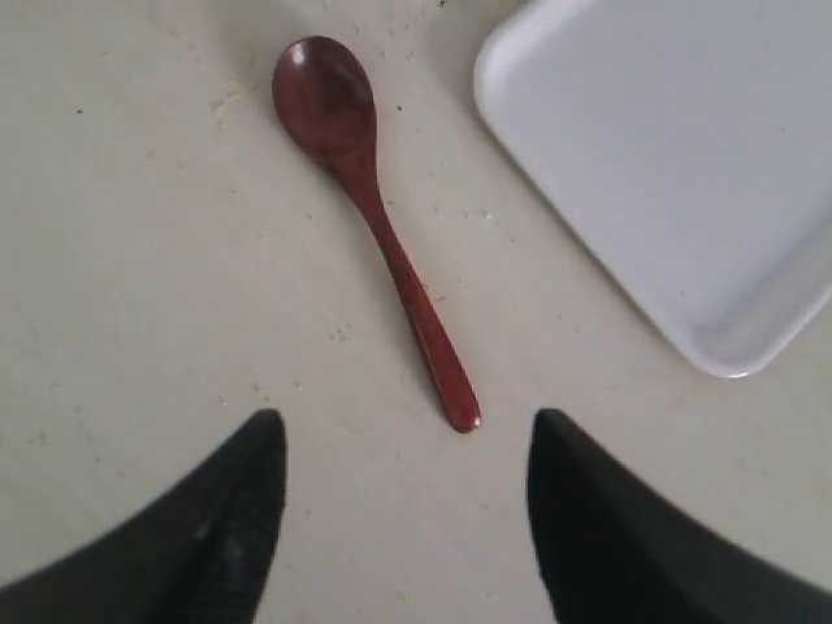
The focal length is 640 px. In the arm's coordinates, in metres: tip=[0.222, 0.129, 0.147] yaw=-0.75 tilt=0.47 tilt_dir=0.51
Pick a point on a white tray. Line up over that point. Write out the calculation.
White tray: at (671, 122)
Spot straight below the gripper: (347, 387)
Offset right in the image ≈ 0.156 m
Offset up in the image ≈ 0.130 m
Image right, in the arm's axes = (cos(yaw), sin(yaw)) = (cos(-0.75), sin(-0.75)) = (0.732, -0.682)
Image up, in the arm's axes = (-sin(yaw), cos(yaw)) = (0.682, 0.732)
Move = offset right × image right + offset up × image up = 0.156 × (0.732, -0.682) + 0.130 × (0.682, 0.732) = (0.203, -0.011) m
Target = tip + move = (0.222, 0.129) + (0.203, -0.011) = (0.425, 0.118) m
Distance to move = √(0.203² + (-0.011)²) = 0.203 m
Lined up to begin with (within 0.02 m)? 0.203 ≥ 0.02, so no
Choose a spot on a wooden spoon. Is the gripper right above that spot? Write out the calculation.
Wooden spoon: at (321, 90)
Spot straight below the gripper: (347, 387)
Offset right in the image ≈ -0.015 m
Offset up in the image ≈ 0.126 m
Image right, in the arm's axes = (cos(yaw), sin(yaw)) = (cos(-0.75), sin(-0.75)) = (0.732, -0.682)
Image up, in the arm's axes = (-sin(yaw), cos(yaw)) = (0.682, 0.732)
Move = offset right × image right + offset up × image up = -0.015 × (0.732, -0.682) + 0.126 × (0.682, 0.732) = (0.075, 0.102) m
Target = tip + move = (0.222, 0.129) + (0.075, 0.102) = (0.297, 0.231) m
Distance to move = √(0.075² + 0.102²) = 0.127 m
Lined up (within 0.02 m)? 0.127 ≥ 0.02, so no
